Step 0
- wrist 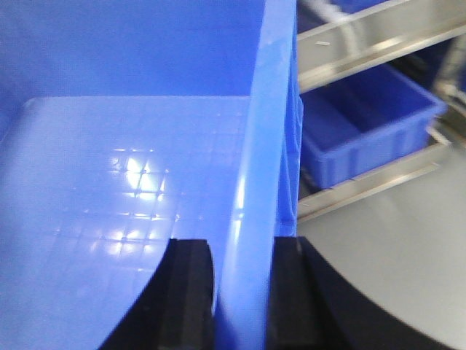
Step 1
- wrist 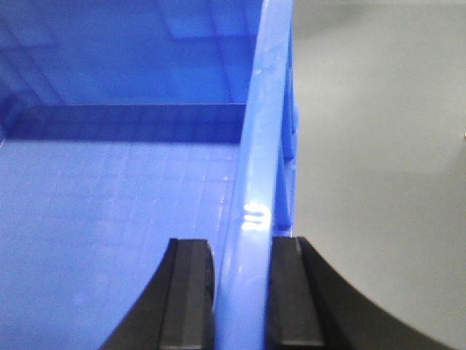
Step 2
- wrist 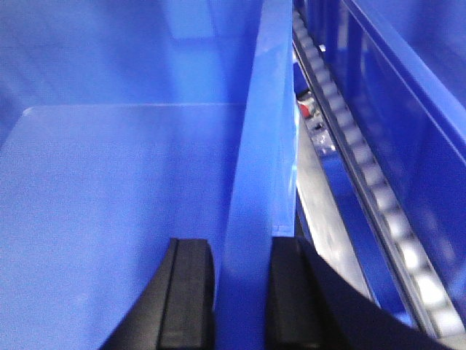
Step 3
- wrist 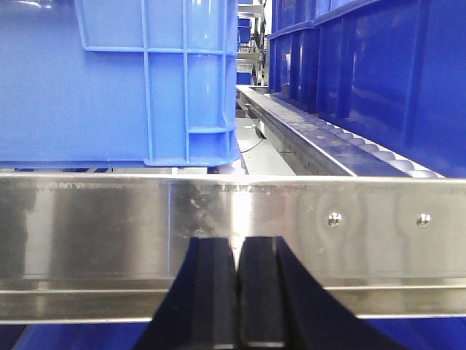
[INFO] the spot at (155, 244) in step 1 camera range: 0.299 m.
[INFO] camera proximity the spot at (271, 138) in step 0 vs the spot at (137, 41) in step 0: The spot at (271, 138) in step 0.
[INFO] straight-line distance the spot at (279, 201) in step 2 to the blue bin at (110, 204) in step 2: 0.211 m.
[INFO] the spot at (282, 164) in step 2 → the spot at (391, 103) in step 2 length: 0.245 m.
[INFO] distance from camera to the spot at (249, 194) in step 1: 0.132 m.
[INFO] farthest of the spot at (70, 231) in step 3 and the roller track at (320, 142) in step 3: The roller track at (320, 142) in step 3.
